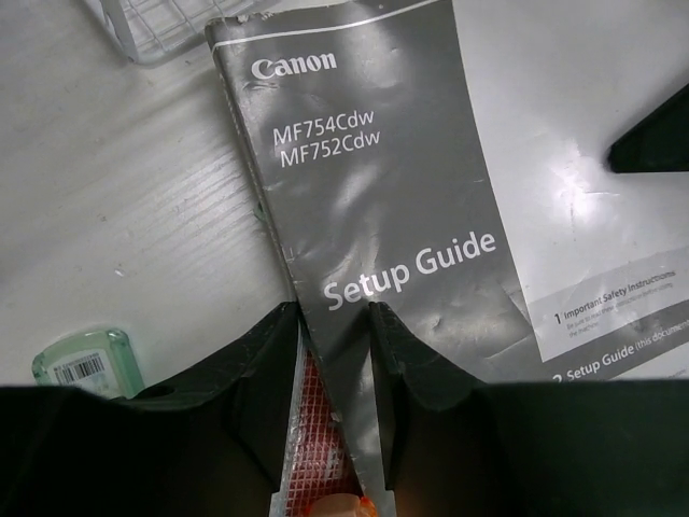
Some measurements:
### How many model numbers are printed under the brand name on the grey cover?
Two model numbers are printed under the brand name.

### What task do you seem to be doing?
I seem to be picking up or moving a printed booklet with my gripper.

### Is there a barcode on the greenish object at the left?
Yes, the greenish object at the left has a barcode on it.

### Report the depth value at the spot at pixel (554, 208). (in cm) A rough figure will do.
17cm

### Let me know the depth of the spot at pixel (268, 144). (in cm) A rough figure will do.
15cm

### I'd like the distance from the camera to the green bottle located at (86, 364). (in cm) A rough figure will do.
13cm

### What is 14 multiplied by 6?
14 multiplied by 6 is 84.

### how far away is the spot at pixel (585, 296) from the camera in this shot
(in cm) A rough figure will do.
17cm

